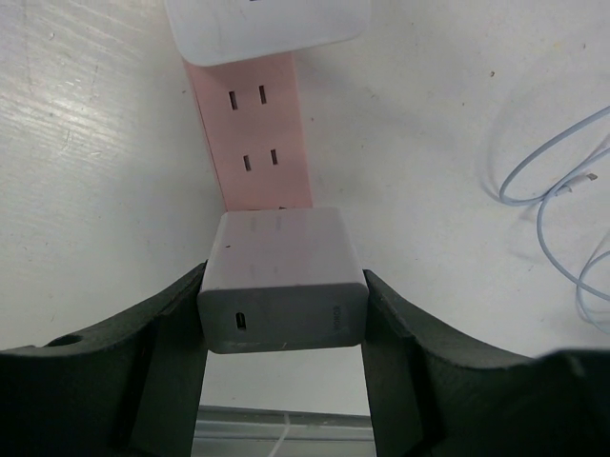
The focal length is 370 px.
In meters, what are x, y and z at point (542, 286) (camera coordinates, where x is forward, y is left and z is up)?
(0.321, -0.208, -0.048)

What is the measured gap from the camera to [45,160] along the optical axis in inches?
6.68

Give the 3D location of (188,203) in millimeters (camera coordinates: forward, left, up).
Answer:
(198, 61, 15)

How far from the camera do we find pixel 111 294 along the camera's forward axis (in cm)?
20.9

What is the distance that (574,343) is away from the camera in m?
0.380

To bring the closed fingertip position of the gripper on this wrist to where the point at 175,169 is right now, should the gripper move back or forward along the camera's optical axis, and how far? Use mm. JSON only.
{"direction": "forward", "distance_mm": 39}

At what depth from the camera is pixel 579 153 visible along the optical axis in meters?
0.262

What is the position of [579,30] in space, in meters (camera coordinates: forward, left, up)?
(0.218, -0.163, 0.118)

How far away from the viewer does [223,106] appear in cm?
15.4

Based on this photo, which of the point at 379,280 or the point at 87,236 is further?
the point at 87,236

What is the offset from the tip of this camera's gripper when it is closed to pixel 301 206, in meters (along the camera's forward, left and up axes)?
(0.036, -0.005, 0.030)

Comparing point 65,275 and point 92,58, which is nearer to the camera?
point 92,58

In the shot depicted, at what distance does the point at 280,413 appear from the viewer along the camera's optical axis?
0.990ft

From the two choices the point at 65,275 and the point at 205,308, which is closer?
the point at 205,308

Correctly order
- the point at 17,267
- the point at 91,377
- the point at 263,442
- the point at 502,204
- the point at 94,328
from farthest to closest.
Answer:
the point at 263,442 > the point at 502,204 > the point at 17,267 > the point at 94,328 > the point at 91,377

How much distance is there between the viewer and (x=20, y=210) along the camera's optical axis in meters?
0.176

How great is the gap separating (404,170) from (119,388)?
19.7 cm

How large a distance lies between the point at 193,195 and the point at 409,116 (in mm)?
128

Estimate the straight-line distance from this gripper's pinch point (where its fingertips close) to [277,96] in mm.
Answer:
76

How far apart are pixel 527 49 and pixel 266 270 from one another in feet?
0.677

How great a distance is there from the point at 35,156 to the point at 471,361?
19.2 cm

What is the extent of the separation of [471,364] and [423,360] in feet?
0.045

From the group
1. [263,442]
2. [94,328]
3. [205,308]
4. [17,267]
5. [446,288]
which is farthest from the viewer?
[263,442]

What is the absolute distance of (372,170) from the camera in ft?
0.724

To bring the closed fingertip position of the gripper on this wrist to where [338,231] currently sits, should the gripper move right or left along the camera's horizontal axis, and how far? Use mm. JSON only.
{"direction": "right", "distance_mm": 20}

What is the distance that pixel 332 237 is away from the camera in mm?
141

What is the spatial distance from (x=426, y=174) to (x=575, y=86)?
0.112 meters
